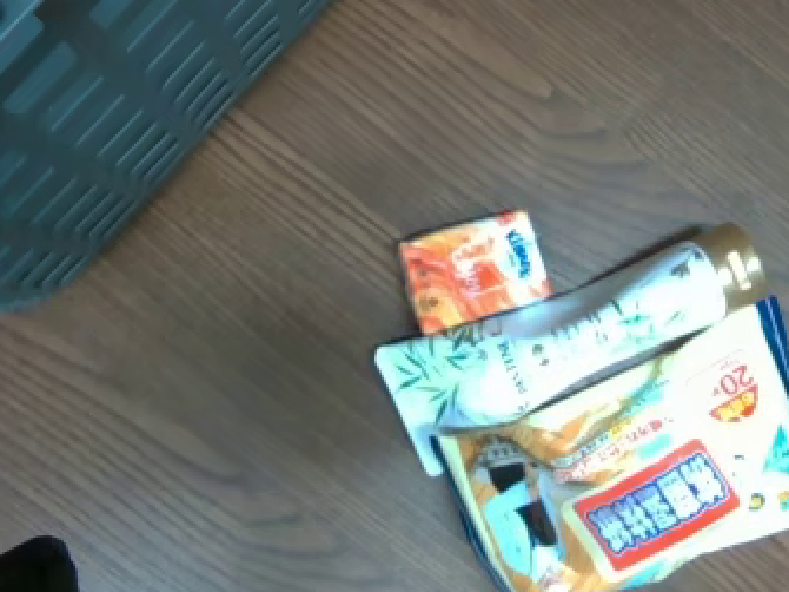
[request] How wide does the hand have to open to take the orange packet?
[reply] About 5.0 centimetres across.
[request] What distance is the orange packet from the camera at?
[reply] The orange packet sits about 41.6 centimetres away.
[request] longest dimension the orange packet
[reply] Roughly 7.5 centimetres.
